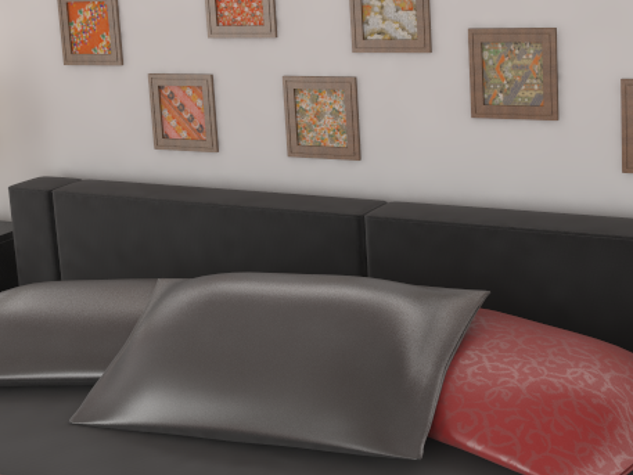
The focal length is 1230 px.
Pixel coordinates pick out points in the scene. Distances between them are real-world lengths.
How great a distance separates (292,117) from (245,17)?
272mm

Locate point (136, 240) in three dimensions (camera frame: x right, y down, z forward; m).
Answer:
(-0.45, 0.01, 3.09)

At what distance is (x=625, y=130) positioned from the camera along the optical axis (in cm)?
257

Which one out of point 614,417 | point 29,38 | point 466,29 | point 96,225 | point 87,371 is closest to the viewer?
point 614,417

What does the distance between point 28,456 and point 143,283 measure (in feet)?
1.86

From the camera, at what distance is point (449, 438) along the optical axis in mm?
2104

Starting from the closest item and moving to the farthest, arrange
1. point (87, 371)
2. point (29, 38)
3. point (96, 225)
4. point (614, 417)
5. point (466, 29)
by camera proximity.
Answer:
point (614, 417) < point (87, 371) < point (466, 29) < point (96, 225) < point (29, 38)

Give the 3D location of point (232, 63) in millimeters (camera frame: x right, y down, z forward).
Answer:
(-210, -435, 3034)

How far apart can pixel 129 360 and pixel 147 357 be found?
53mm

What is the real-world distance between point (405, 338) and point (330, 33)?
955 mm

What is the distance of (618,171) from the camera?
2.61 m

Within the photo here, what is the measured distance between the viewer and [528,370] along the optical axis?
213cm

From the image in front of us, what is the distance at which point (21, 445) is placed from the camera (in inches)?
89.7

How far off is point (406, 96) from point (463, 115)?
0.15m

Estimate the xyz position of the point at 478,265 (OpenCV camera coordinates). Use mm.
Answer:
(344, 58, 2625)

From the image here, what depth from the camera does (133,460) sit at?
2.19m

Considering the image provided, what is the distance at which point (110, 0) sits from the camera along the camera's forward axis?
3164 millimetres

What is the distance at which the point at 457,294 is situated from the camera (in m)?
2.33

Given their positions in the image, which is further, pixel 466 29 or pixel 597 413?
pixel 466 29

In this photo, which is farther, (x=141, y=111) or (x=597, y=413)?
(x=141, y=111)

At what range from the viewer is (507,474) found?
205cm

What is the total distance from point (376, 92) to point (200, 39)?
0.51 m

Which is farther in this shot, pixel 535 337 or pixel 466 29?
pixel 466 29
